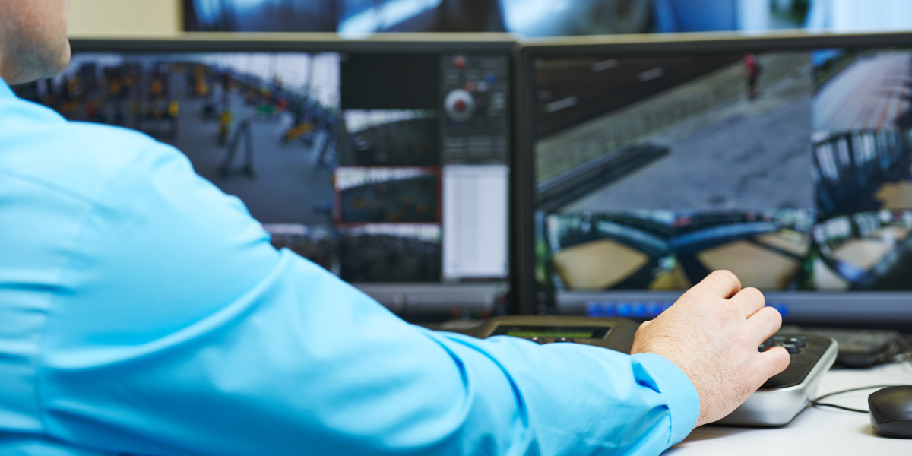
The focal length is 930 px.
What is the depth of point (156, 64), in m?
0.979
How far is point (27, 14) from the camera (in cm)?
52.8
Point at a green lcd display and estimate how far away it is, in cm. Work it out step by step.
Position in the image: (552, 332)
Edge pixels: (494, 331), (607, 333)
Apparent size = sqrt((607 - 494)^2 + (333 - 331)^2) = 113 px
Physical size ≈ 9.5 cm
Distance from the camera = focal length * physical size / apparent size = 930 * 9.5 / 113 = 78.2 cm
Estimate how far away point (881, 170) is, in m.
0.923
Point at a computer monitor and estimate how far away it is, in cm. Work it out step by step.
Position in the image: (334, 149)
Edge pixels: (72, 46), (510, 218)
Apparent size = sqrt((510 - 72)^2 + (218 - 46)^2) = 471 px
Physical size ≈ 49.5 cm
Distance from the camera = focal length * physical size / apparent size = 930 * 49.5 / 471 = 97.7 cm
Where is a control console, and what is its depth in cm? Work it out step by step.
Position in the image: (564, 330)
Edge pixels: (473, 330), (634, 334)
Apparent size = sqrt((634 - 473)^2 + (334 - 330)^2) = 161 px
Physical size ≈ 13.7 cm
Distance from the camera = focal length * physical size / apparent size = 930 * 13.7 / 161 = 79.1 cm
